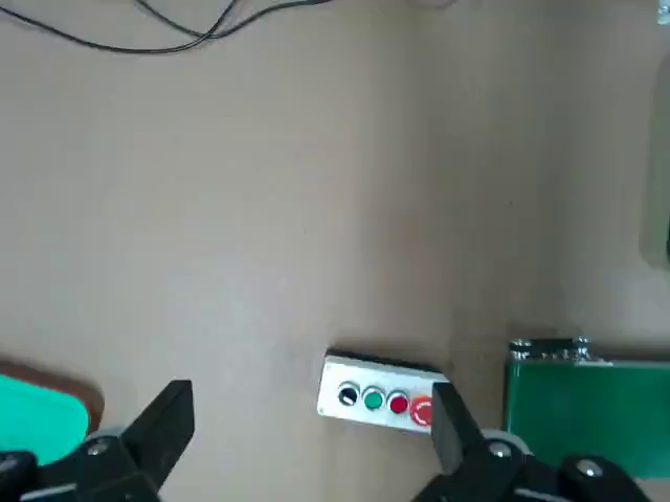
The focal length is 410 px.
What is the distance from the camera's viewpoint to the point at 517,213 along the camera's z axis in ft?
1.927

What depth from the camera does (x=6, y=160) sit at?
567mm

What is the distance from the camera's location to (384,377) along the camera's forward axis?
0.529m

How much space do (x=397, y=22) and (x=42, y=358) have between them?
0.701m

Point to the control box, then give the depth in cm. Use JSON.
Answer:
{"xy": [379, 395], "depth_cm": 52.0}

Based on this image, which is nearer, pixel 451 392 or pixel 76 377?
pixel 451 392

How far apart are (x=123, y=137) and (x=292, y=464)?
534 mm

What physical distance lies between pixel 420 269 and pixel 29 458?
0.530 metres

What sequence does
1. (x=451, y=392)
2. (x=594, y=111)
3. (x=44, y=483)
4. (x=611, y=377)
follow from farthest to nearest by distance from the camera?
(x=594, y=111)
(x=611, y=377)
(x=451, y=392)
(x=44, y=483)

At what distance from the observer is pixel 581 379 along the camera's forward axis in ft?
1.773

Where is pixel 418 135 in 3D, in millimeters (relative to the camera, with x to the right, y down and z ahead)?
(116, -173, 578)

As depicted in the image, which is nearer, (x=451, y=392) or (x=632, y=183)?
(x=451, y=392)

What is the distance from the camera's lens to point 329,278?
1.924 ft

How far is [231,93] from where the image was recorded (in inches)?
22.43

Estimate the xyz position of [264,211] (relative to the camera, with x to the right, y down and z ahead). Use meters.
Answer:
(-0.103, -0.064, 0.579)

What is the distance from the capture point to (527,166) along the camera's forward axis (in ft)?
1.916

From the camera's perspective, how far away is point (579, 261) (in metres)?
0.593

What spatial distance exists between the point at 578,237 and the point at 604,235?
0.039 meters
